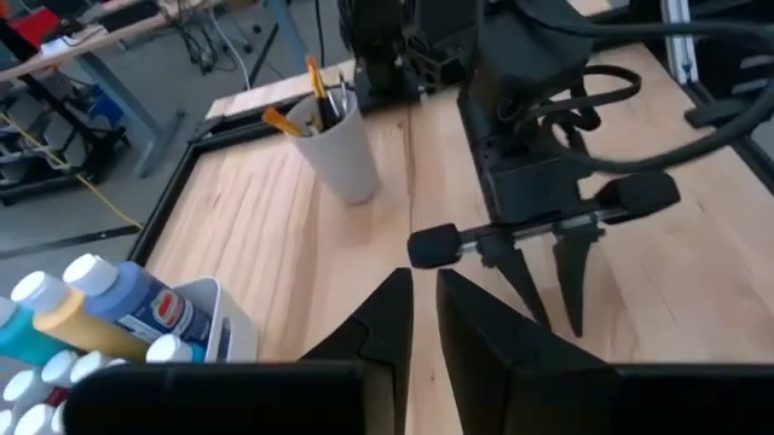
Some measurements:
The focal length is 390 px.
To grab the white cup at 336,152, do I steer left or right?
=> Relative to the end effector, the white cup at 336,152 falls on the left.
What lateral and vertical jog brings the TCP onto the line toward the big blue bottle at 28,344?
=> To line the gripper up with the big blue bottle at 28,344, it should move 12.4 inches to the left and 6.1 inches down.
How much more forward travel do the fingers need to be level with the big blue bottle at 28,344?
=> In the pointing direction, the distance still to close between the jaws and the big blue bottle at 28,344 is 6.8 inches.
How far past the fingertips, in the pointing direction, is the white cup at 336,152?
=> The axial distance from the jaws to the white cup at 336,152 is 13.5 inches.
